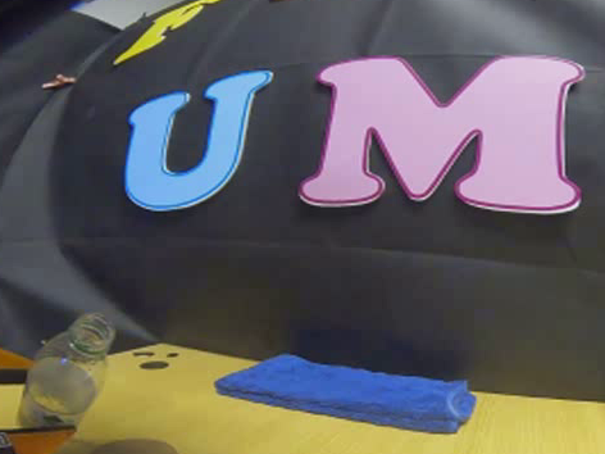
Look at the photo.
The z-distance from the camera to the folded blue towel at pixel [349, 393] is forty-five centimetres.
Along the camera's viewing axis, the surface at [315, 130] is fifty-eight centimetres out.
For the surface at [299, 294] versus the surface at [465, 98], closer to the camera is the surface at [465, 98].
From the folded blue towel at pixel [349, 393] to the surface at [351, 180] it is thirty-three centimetres.
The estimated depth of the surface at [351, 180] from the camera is fifty-five centimetres.
